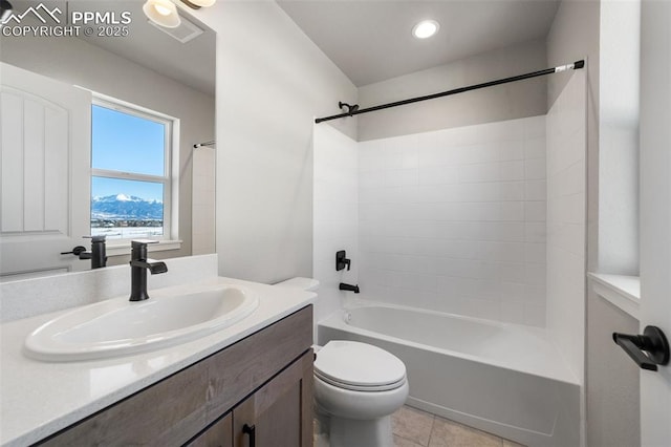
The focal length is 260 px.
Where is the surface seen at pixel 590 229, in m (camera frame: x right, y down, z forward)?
(1.12, 0.03, 1.14)

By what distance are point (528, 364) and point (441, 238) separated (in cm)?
98

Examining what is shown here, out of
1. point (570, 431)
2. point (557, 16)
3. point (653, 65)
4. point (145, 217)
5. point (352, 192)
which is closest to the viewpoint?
point (653, 65)

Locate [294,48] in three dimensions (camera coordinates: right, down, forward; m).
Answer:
(-0.28, -1.17, 1.74)

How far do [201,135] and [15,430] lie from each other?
3.53 feet

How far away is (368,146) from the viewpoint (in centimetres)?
247

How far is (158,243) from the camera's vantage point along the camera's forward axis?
101 cm

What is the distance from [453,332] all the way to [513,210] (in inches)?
40.7

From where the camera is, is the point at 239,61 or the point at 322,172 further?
the point at 322,172

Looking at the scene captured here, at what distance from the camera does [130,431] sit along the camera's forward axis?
44 centimetres

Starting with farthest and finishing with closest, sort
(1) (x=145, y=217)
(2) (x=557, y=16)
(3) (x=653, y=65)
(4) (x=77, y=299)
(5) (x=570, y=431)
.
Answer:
1. (2) (x=557, y=16)
2. (5) (x=570, y=431)
3. (1) (x=145, y=217)
4. (4) (x=77, y=299)
5. (3) (x=653, y=65)

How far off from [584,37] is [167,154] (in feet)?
6.31

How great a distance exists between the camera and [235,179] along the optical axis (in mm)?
1328

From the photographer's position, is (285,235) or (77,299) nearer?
(77,299)

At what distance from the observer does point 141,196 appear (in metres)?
0.96

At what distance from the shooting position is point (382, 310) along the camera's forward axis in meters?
2.28

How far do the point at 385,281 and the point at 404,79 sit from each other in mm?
1822

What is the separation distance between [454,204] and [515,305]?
34.1 inches

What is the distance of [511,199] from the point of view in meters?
1.92

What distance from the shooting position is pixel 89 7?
814 millimetres

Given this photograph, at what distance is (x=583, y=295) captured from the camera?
1196 mm

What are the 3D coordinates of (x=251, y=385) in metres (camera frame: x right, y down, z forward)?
(-0.22, 0.41, 0.66)

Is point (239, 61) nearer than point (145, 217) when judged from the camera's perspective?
No
